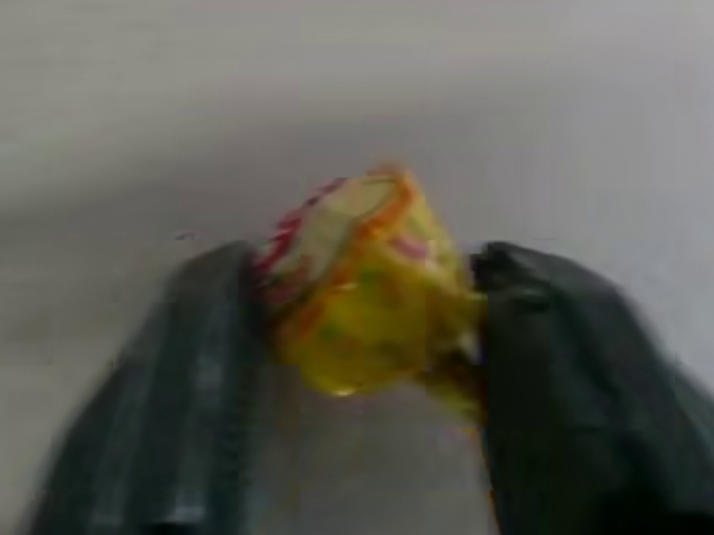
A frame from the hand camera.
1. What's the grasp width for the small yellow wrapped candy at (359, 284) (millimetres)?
roughly 26 millimetres
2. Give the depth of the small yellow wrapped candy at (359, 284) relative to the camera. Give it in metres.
roughly 0.088 metres
